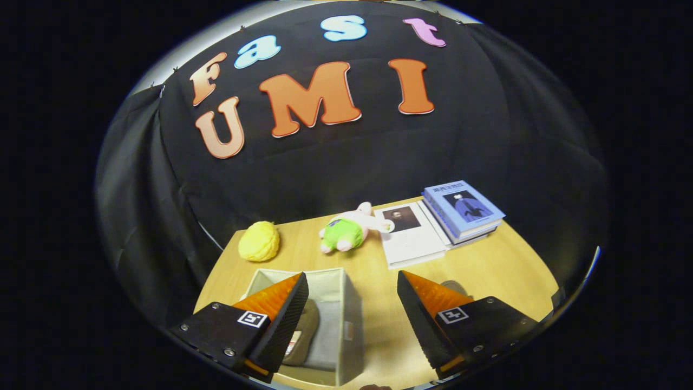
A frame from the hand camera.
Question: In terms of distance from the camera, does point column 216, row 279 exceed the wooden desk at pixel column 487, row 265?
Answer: Yes.

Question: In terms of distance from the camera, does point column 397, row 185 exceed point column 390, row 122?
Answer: Yes.

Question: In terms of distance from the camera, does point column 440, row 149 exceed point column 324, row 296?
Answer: Yes.

